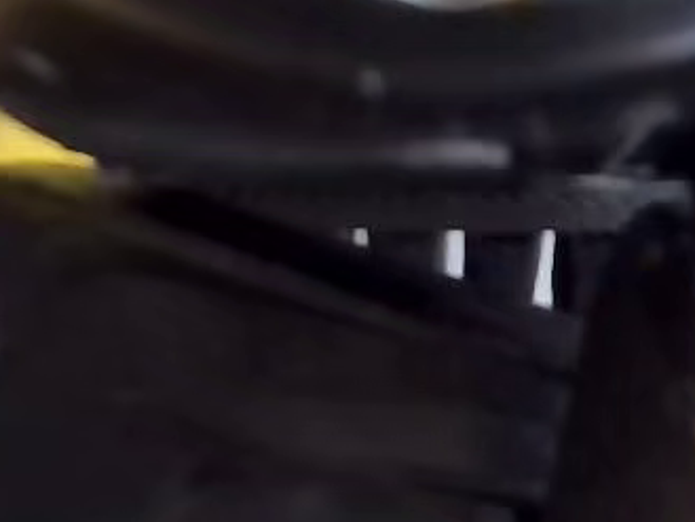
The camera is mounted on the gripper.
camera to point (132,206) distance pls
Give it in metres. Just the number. 0.096
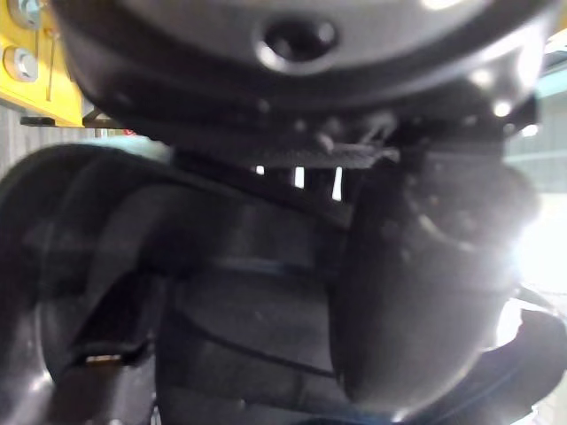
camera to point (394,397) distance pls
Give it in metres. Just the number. 0.072
